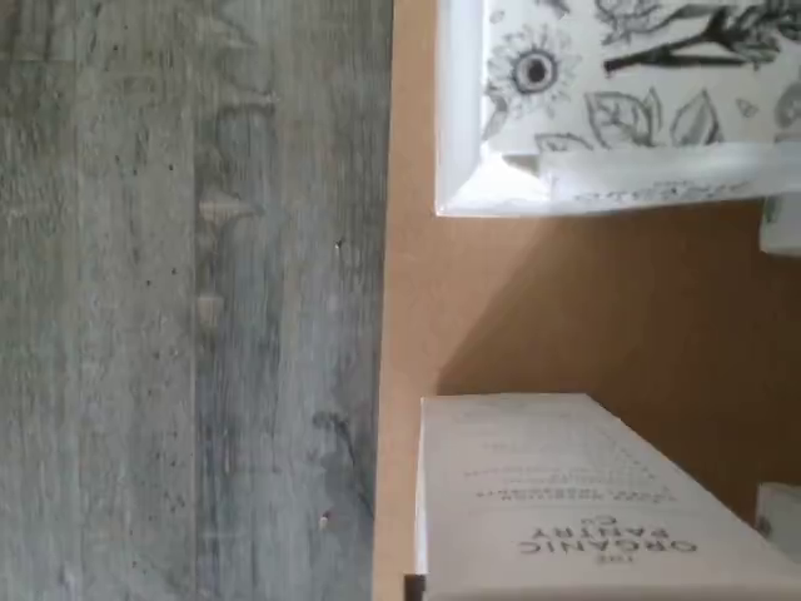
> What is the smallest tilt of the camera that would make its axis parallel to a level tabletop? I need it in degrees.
86 degrees
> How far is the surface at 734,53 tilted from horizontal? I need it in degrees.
7 degrees
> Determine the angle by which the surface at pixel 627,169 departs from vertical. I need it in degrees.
15 degrees
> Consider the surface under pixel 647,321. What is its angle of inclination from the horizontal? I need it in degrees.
5 degrees
